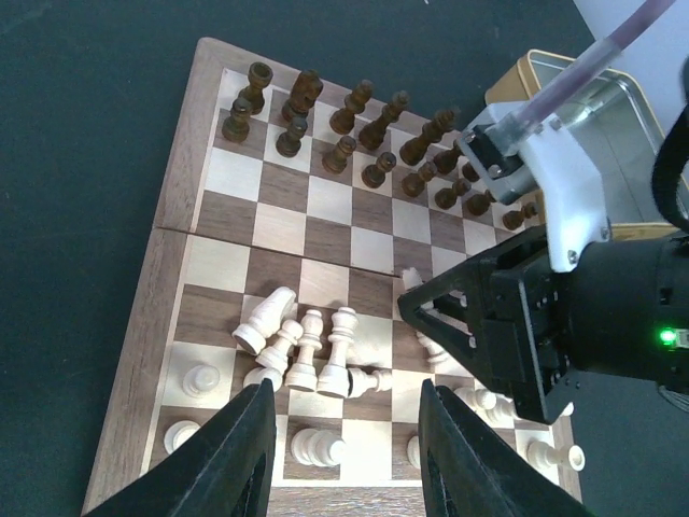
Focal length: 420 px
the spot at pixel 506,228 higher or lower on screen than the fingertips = higher
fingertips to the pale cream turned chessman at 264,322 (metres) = 0.12
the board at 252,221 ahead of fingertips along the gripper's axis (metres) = 0.16
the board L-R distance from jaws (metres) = left: 0.06
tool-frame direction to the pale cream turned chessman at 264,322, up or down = down
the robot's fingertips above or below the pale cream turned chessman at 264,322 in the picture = below
